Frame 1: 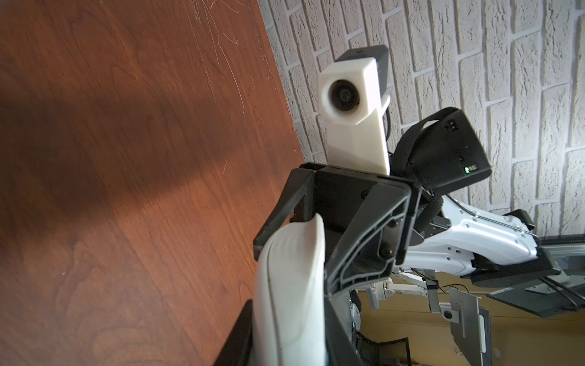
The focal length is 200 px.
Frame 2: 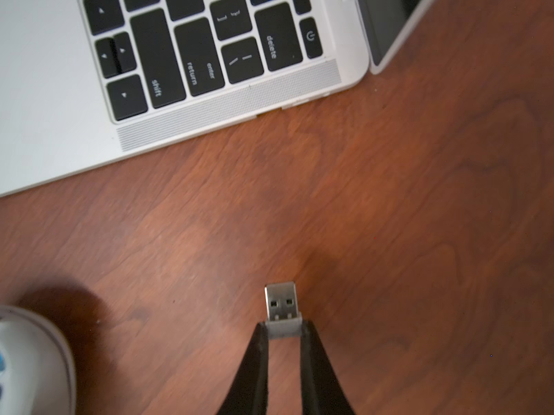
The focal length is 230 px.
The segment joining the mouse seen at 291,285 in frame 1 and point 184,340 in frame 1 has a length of 8.5 inches.
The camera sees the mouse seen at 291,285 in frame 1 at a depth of 2.9 inches.
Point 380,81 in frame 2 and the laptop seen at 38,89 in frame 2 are 6.6 inches apart.
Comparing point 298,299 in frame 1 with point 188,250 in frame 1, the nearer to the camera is point 298,299 in frame 1.
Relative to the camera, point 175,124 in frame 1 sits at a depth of 9.9 inches.
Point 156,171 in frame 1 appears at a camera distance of 8.7 inches.
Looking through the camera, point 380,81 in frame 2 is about 4.4 inches away.
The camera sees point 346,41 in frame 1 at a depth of 21.3 inches.
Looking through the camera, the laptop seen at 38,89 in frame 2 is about 4.7 inches away.
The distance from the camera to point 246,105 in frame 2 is 4.4 inches.
